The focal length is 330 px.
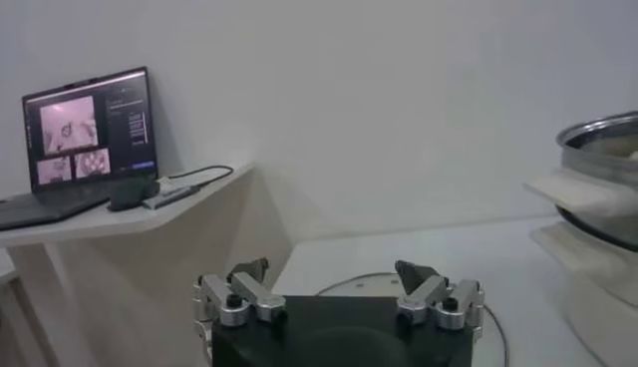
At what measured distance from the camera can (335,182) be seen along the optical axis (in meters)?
0.721

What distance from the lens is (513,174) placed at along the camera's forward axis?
2.104 ft

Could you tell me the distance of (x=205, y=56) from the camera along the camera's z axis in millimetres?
714

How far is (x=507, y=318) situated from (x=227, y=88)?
66.1cm

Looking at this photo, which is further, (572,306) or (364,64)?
(364,64)

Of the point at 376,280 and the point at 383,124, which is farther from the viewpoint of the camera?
the point at 383,124

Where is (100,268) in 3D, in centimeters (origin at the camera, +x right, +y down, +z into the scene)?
(-63.2, 24.0, 93.1)

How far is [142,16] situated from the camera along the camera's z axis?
2.370 ft

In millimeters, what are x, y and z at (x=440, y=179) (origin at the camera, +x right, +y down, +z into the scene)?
(246, -12, 673)

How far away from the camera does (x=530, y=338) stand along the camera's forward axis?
0.379 m

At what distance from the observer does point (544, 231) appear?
0.340m

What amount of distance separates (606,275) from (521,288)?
0.208 m

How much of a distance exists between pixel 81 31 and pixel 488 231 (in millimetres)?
1004

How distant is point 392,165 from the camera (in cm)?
68.6

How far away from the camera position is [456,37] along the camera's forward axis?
60.6 centimetres

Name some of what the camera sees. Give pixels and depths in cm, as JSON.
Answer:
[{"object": "open laptop", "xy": [87, 140], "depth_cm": 77.0}]

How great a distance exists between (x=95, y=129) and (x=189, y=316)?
1.783 feet

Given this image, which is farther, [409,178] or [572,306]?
[409,178]
